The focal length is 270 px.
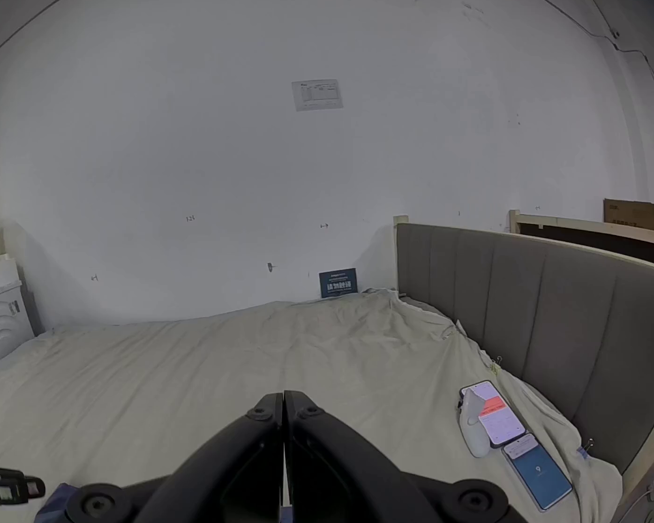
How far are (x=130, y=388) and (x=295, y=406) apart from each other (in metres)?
0.755

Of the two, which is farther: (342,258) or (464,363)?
(342,258)

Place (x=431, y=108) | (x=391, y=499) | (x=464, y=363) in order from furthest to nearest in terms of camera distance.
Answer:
(x=431, y=108)
(x=464, y=363)
(x=391, y=499)

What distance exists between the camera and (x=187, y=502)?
3.6cm

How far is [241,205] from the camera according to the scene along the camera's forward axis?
1152 millimetres

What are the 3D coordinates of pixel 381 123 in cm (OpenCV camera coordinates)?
(28.5, -67.4, 119.7)

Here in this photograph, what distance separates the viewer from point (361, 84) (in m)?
1.147

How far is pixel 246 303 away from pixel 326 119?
0.961 metres

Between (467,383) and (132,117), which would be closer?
(467,383)

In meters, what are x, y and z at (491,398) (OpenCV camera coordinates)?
(0.346, 0.266, 0.435)

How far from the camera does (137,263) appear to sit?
109.8cm

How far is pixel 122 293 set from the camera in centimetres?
110.2

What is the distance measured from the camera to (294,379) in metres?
0.609

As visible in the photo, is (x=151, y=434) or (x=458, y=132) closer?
(x=151, y=434)

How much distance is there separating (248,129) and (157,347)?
101.5cm

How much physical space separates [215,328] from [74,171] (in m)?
1.202

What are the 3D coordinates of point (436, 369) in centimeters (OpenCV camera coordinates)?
(26.6, 24.6, 56.6)

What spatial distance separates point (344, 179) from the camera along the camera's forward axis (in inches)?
47.72

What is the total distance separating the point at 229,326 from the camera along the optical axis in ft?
3.190

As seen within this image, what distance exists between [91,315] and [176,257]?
0.691m

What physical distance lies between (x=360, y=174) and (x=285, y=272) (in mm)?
585

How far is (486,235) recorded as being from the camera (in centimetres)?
59.6

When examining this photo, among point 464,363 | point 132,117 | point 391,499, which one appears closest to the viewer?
point 391,499
